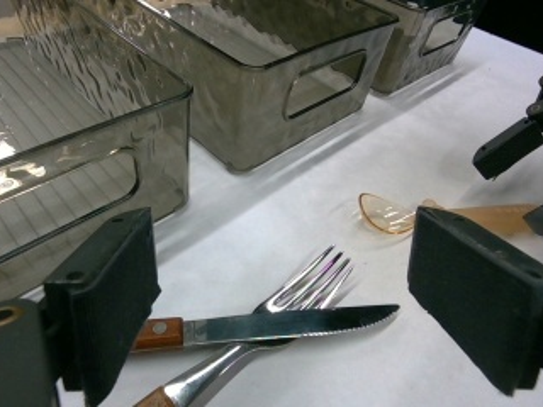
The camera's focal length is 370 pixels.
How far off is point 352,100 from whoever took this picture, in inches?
11.7 in

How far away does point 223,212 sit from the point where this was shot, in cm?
22.1 cm

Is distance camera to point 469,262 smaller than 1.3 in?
no

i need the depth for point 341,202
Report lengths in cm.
24.3 cm

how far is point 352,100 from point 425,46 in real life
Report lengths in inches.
4.0 in

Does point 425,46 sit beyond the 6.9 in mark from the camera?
yes

